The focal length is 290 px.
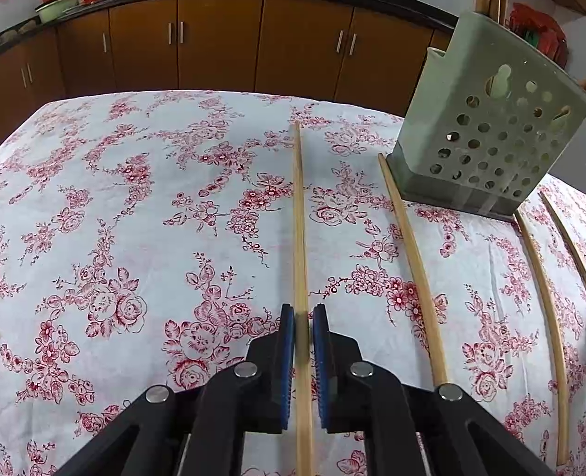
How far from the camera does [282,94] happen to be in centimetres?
121.8

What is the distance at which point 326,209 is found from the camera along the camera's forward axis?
0.18 metres

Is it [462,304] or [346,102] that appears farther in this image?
[346,102]

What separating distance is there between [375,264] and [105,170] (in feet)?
0.65

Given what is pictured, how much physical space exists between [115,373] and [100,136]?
0.21 meters

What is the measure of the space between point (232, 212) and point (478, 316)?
159 mm

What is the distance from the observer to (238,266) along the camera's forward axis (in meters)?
0.14

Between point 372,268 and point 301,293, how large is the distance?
4.5cm

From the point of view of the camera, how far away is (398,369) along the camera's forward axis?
116 mm

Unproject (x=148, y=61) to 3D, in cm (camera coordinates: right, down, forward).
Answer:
(-68.5, -83.0, 103.7)

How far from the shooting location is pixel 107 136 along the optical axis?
0.20 m

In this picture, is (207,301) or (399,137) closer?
(207,301)

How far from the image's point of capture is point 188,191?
172 mm

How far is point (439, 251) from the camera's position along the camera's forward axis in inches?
6.58

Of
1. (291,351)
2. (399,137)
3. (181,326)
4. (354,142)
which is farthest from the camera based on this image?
(354,142)

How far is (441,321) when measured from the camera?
0.14 m

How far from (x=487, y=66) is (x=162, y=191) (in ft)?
0.69

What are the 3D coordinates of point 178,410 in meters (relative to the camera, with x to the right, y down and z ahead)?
(-0.031, 0.046, 0.062)

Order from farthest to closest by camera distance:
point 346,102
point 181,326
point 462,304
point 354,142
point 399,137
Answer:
point 346,102 → point 354,142 → point 399,137 → point 462,304 → point 181,326

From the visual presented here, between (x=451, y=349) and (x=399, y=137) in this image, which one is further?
(x=399, y=137)

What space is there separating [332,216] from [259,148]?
8.1 cm

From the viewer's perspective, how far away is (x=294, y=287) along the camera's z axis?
0.448 ft

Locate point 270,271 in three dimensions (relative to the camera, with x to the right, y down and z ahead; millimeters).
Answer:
(-11, 17, 143)
